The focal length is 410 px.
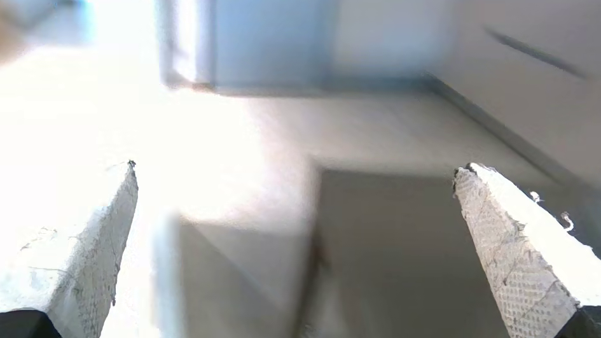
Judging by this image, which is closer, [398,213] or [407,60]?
[398,213]

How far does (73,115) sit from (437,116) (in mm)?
1758

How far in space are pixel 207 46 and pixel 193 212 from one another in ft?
3.46

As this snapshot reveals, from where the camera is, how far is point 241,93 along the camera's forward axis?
7.167ft

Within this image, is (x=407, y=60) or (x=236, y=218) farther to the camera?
(x=407, y=60)

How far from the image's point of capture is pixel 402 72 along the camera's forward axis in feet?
8.05

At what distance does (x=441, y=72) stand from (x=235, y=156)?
1.38m

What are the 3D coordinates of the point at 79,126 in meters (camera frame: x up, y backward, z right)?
(0.179, -1.656, -0.918)

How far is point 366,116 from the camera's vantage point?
2.12 meters

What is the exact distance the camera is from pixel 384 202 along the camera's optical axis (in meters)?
0.50

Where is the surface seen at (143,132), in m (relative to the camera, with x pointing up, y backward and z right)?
(0.151, -1.682, -0.653)

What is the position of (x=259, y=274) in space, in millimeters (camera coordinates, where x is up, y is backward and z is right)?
(-291, -1122, -112)

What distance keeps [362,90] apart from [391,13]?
0.41 m

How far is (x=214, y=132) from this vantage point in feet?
5.87

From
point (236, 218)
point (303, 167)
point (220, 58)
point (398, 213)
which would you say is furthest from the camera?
point (220, 58)

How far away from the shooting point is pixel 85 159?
57.35 inches

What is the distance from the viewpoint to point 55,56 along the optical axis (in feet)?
7.48

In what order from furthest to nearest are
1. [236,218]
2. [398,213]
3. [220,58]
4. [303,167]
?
1. [220,58]
2. [303,167]
3. [236,218]
4. [398,213]

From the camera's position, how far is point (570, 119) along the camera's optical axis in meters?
1.64

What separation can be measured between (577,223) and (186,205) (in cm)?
106.9

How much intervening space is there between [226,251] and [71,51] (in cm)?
189.4

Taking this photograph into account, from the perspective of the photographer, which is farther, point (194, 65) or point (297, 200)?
point (194, 65)

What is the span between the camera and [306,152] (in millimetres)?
1751
